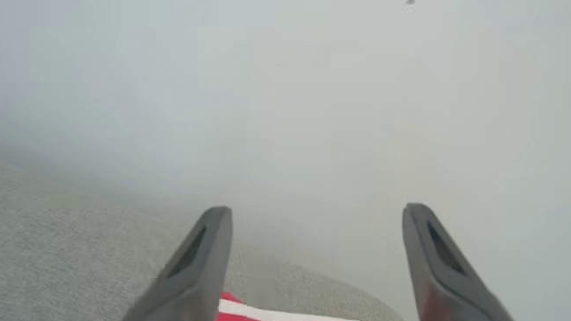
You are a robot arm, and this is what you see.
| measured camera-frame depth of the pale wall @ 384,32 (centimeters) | 38.5 |
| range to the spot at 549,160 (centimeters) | 42.8 |
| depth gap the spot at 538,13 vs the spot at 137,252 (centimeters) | 6.9 |
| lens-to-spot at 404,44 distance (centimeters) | 38.8 |
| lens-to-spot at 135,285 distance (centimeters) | 26.8 |
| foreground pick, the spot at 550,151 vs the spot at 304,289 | spot at 304,289 |
